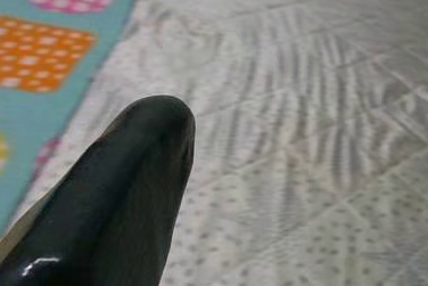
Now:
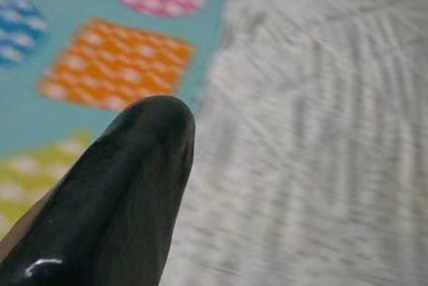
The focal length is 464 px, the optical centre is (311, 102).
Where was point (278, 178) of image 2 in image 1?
hidden
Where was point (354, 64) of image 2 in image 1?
[252, 49]
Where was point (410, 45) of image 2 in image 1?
[311, 33]
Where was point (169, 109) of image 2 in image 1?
on the gripper
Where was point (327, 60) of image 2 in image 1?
[225, 47]
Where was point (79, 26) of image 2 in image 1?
out of view
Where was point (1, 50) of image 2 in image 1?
out of view
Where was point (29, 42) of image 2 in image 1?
out of view
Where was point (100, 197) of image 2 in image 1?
on the gripper
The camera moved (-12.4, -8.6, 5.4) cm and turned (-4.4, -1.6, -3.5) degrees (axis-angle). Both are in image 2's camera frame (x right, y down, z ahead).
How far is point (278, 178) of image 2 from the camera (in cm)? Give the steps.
Match in image 1: hidden, so can't triangulate
Estimated depth ≈ 47.6 cm
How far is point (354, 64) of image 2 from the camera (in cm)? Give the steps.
Match in image 1: (252, 49)
Lens distortion: small
With the camera's turn undone = (252, 49) rotated by (4.4, 1.6, 3.5) degrees = (269, 10)
Shift in x = 269 - 354 = -85 px
Pixels from centre = 269 - 311 = -42 px
Depth = (focal length · move right - pixels from centre · move ahead) / shift = (464 · (-12.4) - (-42) · 5.4) / (-85) = (-5753.6 - (-226.8)) / (-85) = -5526.8 / (-85) = 65.0 cm
